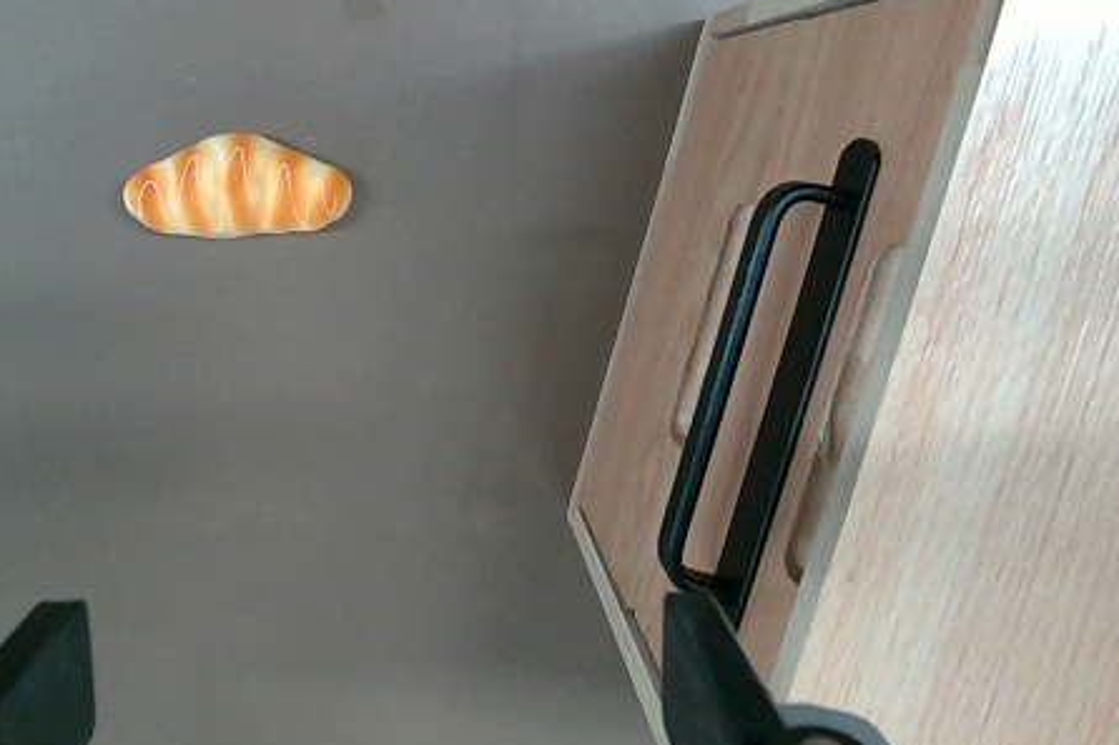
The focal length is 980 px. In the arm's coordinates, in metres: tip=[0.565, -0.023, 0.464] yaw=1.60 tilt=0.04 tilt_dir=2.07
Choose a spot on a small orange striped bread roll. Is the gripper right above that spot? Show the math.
Small orange striped bread roll: pixel (239, 184)
Spot straight below the gripper: (392, 231)
Gap right in the picture ~ -0.089 m
Gap up in the picture ~ 0.034 m
Picture right, in the arm's axes = (cos(yaw), sin(yaw)) = (cos(1.60), sin(1.60)) = (-0.029, 1.000)
Picture up, in the arm's axes = (-sin(yaw), cos(yaw)) = (-1.000, -0.029)
Move = gap right * picture right + gap up * picture up = -0.089 * (-0.029, 1.000) + 0.034 * (-1.000, -0.029) = (-0.031, -0.090) m
Target = tip + move = (0.565, -0.023) + (-0.031, -0.090) = (0.534, -0.113) m
Length of the move = sqrt((-0.031)**2 + (-0.090)**2) = 0.095 m
Lined up (within 0.02 m)? 0.095 >= 0.02, so no
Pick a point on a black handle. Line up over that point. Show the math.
Black handle: pixel (846, 201)
Spot straight below the gripper: (392, 231)
Gap right in the picture ~ 0.172 m
Gap up in the picture ~ 0.040 m
Picture right, in the arm's axes = (cos(yaw), sin(yaw)) = (cos(1.60), sin(1.60)) = (-0.029, 1.000)
Picture up, in the arm's axes = (-sin(yaw), cos(yaw)) = (-1.000, -0.029)
Move = gap right * picture right + gap up * picture up = 0.172 * (-0.029, 1.000) + 0.040 * (-1.000, -0.029) = (-0.045, 0.171) m
Target = tip + move = (0.565, -0.023) + (-0.045, 0.171) = (0.520, 0.148) m
Length of the move = sqrt((-0.045)**2 + 0.171**2) = 0.177 m
Lined up before the move (within 0.02 m)? 0.177 >= 0.02, so no
